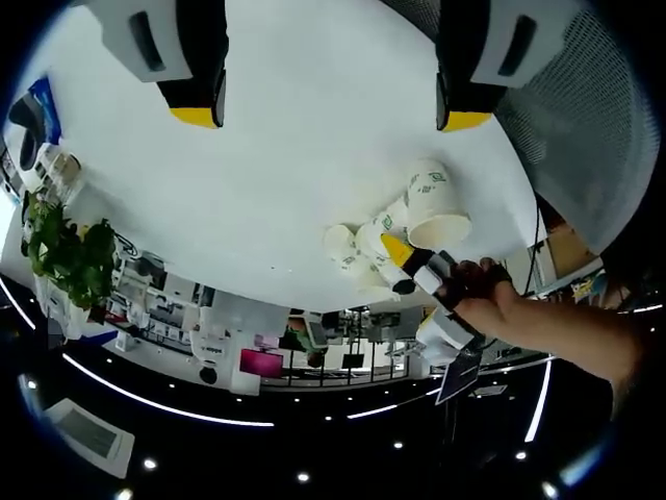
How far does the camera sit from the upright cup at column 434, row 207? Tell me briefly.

Approximately 200 millimeters.

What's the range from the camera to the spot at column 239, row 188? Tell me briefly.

About 305 millimeters.

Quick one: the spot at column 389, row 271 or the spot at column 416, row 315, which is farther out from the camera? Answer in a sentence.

It would be the spot at column 416, row 315.

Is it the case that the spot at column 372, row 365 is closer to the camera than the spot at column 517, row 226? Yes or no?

no

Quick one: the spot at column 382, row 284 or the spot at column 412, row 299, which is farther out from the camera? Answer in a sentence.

The spot at column 412, row 299 is further away.

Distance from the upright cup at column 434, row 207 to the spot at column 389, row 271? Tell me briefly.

Straight line: 196 millimeters.

